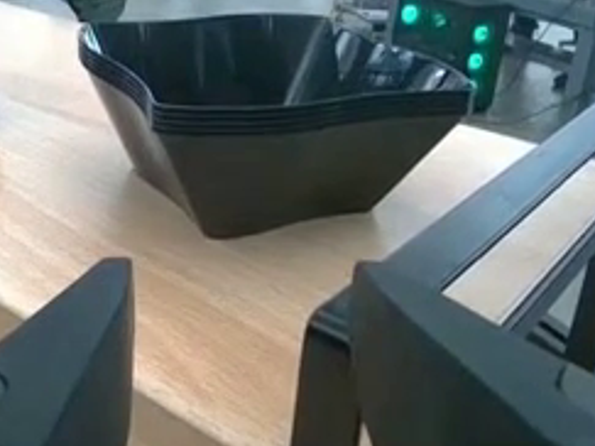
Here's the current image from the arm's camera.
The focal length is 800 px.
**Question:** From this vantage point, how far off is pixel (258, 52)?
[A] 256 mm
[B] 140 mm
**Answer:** [A] 256 mm

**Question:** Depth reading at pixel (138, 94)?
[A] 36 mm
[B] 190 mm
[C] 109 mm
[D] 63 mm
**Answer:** [B] 190 mm

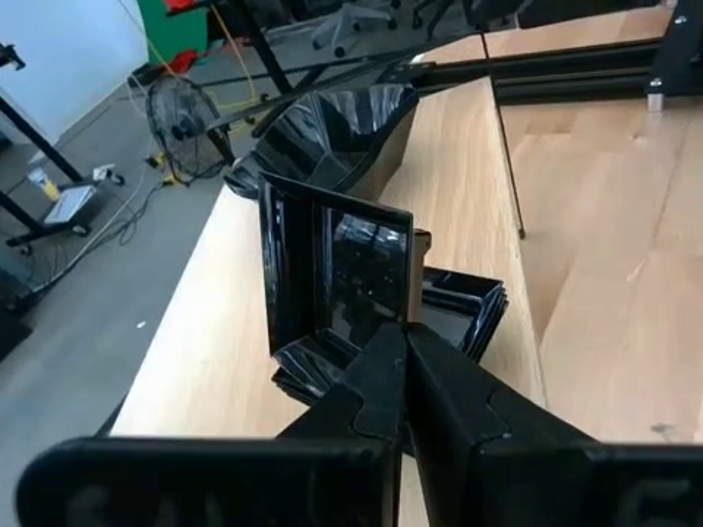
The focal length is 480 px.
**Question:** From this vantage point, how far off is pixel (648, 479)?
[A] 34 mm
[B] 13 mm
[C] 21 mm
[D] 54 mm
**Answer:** [A] 34 mm

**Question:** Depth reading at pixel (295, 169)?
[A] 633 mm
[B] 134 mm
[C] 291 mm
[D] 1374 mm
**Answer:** [C] 291 mm

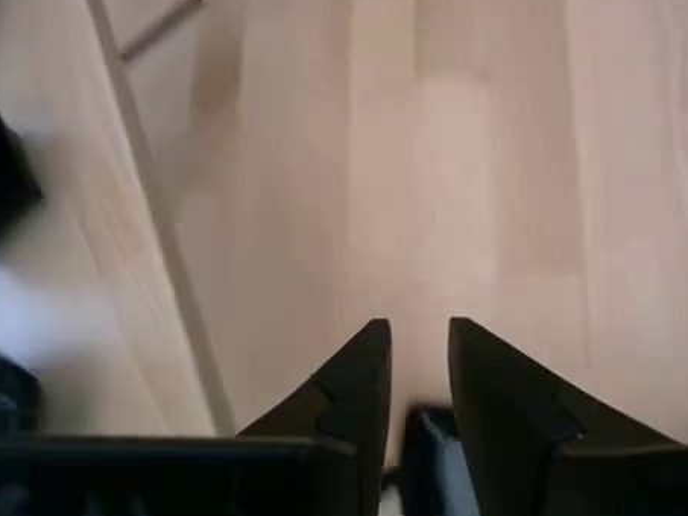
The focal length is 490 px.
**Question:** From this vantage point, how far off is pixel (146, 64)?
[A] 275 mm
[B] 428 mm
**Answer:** [B] 428 mm

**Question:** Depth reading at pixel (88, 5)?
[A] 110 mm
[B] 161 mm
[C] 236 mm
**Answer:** [C] 236 mm

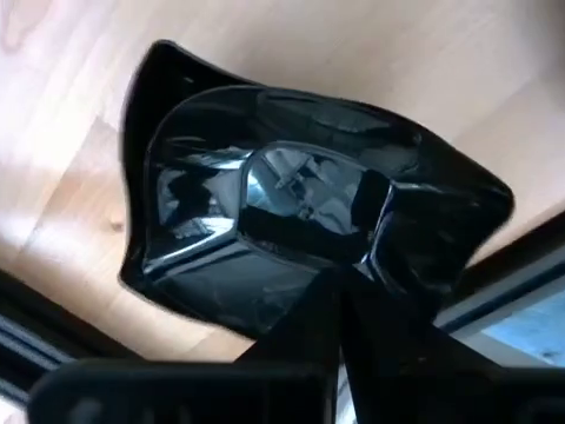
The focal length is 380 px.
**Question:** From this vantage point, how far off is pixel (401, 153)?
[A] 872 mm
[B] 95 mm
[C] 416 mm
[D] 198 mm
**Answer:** [B] 95 mm

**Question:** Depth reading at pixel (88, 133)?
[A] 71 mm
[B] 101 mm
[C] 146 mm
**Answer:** [C] 146 mm

